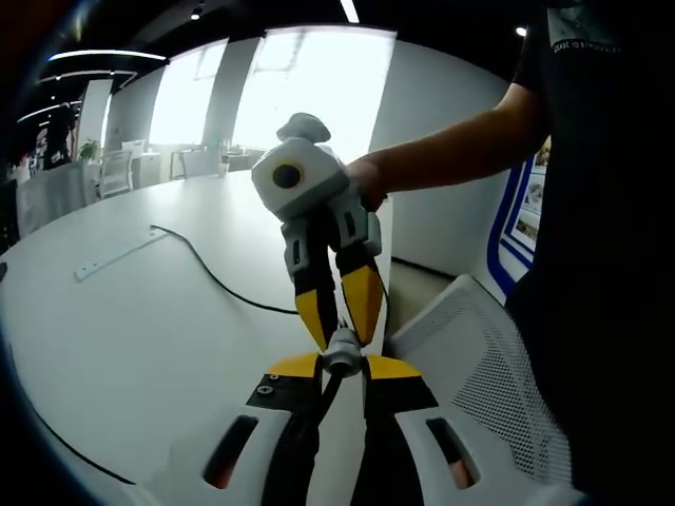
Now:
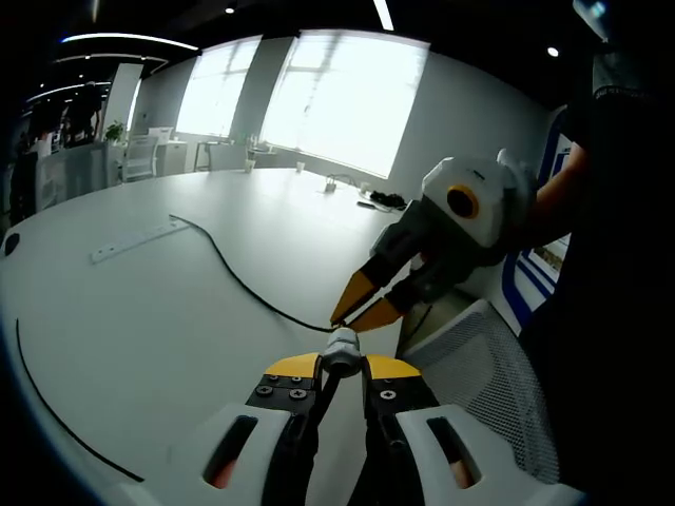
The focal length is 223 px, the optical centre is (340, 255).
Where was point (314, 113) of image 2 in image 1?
[285, 111]
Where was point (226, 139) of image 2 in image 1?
[199, 146]
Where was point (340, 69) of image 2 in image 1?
[307, 64]
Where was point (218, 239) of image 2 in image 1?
[197, 244]
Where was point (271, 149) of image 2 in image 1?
[244, 151]
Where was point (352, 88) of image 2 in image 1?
[321, 82]
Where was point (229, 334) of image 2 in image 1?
[213, 336]
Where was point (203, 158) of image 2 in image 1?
[177, 167]
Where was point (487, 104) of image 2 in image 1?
[458, 87]
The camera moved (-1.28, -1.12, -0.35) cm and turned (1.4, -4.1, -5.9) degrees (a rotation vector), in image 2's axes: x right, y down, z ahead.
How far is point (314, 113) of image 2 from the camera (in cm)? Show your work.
Same point in image 1: (285, 111)
Lens distortion: too large to triangulate
Depth by eye ≈ 238.3 cm
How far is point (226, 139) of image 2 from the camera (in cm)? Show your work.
Same point in image 1: (199, 146)
Lens distortion: too large to triangulate
Depth by eye ≈ 288.3 cm
